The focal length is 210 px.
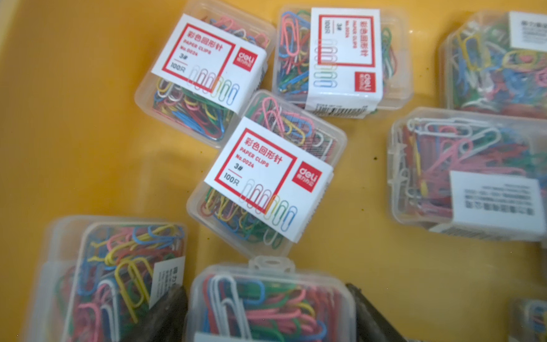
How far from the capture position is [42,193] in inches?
2.79

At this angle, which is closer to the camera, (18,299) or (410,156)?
(18,299)

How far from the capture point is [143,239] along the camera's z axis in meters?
0.084

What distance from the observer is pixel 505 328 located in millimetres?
105

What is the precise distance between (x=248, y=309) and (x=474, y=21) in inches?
6.35

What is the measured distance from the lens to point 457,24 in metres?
0.125

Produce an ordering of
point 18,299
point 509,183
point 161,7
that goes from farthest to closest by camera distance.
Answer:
point 161,7
point 509,183
point 18,299

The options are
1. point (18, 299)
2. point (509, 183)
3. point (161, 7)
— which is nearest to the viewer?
point (18, 299)

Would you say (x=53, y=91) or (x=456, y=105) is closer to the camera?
(x=53, y=91)

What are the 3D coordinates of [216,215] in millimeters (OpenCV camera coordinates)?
(-27, 19, 95)

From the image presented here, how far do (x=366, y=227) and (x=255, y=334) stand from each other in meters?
0.078

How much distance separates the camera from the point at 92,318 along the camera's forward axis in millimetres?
69

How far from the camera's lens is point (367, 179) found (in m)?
0.119

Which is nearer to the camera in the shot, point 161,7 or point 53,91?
point 53,91

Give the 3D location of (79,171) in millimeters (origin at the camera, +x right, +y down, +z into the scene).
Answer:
(-82, 0, 84)

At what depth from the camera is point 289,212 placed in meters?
0.091

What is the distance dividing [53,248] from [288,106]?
106 millimetres

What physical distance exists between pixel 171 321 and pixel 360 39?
0.141 meters

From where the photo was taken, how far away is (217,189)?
3.72 inches

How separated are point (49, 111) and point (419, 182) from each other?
15.2 cm

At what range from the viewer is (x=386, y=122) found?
0.408 ft

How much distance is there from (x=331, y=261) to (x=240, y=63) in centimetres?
10.6

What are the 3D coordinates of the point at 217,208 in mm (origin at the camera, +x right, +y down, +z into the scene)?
(-26, 16, 96)
